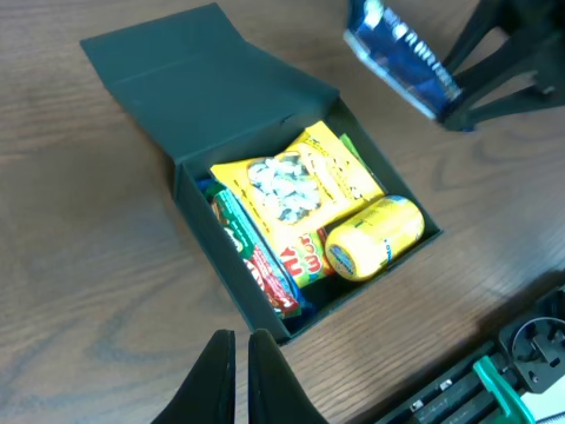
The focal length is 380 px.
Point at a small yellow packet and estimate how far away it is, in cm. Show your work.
Pixel: (298, 189)
Edge pixels: (282, 152), (319, 228)
Size in pixels = sqrt((319 - 282)^2 + (228 - 152)^2) = 85 px
Physical size ≈ 9.1 cm
Distance from the camera = focal length * physical size / size in pixels = 380 * 9.1 / 85 = 40.7 cm
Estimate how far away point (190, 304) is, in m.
0.378
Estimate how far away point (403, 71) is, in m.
0.253
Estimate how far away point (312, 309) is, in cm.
37.1
